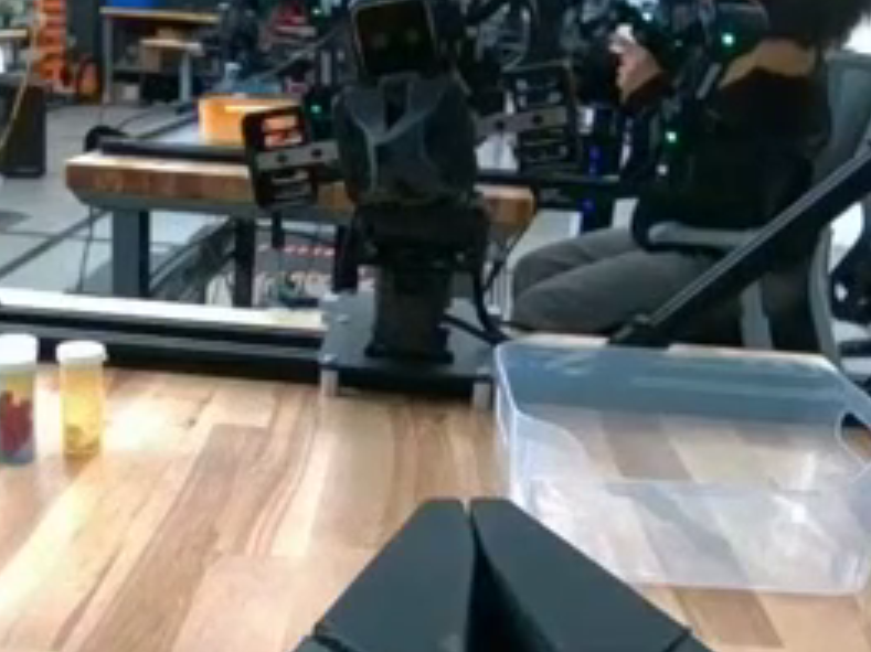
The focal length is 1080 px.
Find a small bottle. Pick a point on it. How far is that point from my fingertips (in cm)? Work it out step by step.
Where the fingertips would meet: at (484, 554), depth ≈ 11.0 cm
Small bottle: at (81, 355), depth ≈ 61.1 cm
Forward = object depth - fingertip depth = 61.1 - 11.0 = 50.1 cm
Right of the fingertips ≈ -18.3 cm
Down from the fingertips ≈ -2.5 cm
Total distance = √(forward² + right² + down²) = √(50.1² + (-18.3)² + (-2.5)²) = 53.4 cm
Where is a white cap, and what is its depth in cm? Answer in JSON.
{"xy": [14, 352], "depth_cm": 59.0}
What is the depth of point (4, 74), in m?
4.978
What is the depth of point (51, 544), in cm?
50.9
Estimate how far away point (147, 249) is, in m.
1.846
